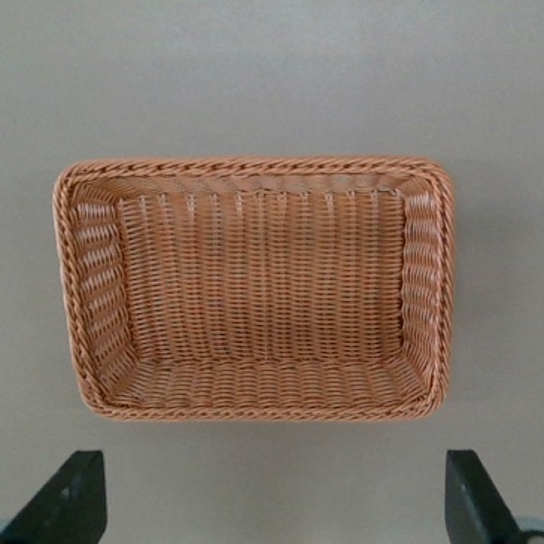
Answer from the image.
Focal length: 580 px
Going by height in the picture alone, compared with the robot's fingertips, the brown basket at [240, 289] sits higher.
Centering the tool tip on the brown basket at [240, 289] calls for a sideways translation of 6 centimetres to the left.
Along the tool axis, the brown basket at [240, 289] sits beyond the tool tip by 40 centimetres.
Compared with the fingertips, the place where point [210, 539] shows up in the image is lower.
